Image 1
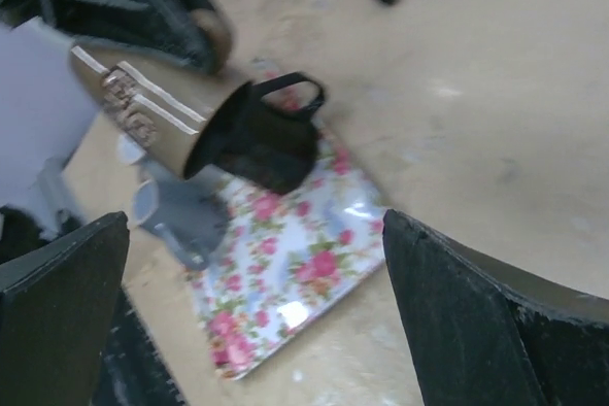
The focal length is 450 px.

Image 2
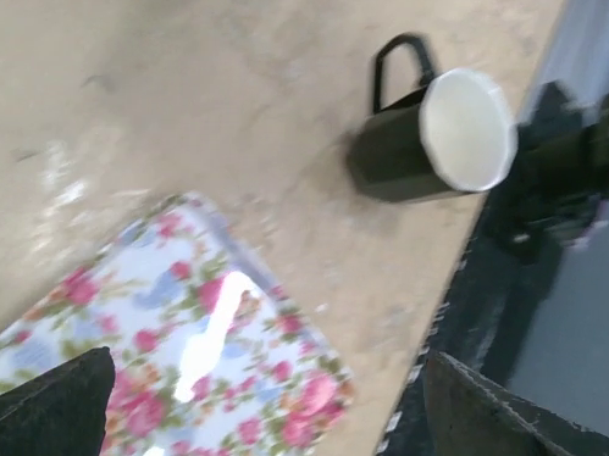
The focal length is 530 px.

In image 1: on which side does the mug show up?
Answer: left
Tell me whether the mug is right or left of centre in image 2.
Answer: right
